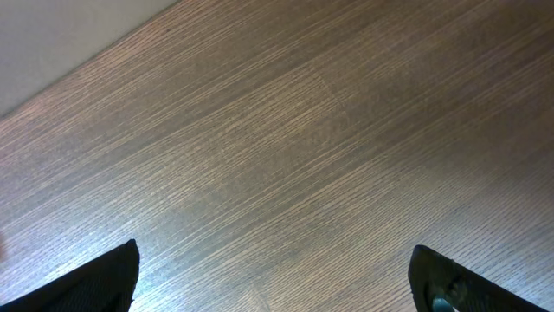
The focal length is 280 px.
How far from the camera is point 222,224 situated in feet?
0.906

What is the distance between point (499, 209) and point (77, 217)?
418mm

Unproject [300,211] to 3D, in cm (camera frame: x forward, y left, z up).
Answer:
(27.5, -2.6, -5.5)

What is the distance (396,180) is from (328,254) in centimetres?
9.7

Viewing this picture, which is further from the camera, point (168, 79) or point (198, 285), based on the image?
point (168, 79)

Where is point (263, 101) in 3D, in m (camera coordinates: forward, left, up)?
(0.290, 0.011, 0.055)

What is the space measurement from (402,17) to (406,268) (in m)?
0.255

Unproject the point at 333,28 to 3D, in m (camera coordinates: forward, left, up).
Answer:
(0.298, -0.063, 0.135)

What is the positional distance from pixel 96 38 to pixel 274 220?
0.872 feet

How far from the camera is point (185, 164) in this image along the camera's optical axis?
286 millimetres

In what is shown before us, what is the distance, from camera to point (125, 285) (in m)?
0.086

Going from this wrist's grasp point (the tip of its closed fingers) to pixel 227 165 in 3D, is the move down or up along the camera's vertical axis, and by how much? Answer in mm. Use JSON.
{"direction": "up", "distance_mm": 24}

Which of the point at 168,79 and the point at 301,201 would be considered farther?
the point at 168,79

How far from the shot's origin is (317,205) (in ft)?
0.901

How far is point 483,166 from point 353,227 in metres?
0.141

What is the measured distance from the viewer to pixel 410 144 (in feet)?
0.913

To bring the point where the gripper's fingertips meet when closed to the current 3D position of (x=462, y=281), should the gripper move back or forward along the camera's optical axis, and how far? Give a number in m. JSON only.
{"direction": "back", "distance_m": 0.026}

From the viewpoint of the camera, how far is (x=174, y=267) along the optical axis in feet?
0.894

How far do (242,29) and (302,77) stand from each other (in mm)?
85

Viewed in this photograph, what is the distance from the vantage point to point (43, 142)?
295 millimetres

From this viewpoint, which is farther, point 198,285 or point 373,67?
point 373,67

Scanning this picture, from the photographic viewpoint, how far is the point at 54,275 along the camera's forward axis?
276 millimetres

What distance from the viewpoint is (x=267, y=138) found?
0.936ft

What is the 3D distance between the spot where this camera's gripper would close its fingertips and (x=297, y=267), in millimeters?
189

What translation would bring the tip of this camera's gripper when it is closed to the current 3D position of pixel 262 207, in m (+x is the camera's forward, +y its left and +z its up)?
(0.182, 0.011, -0.017)
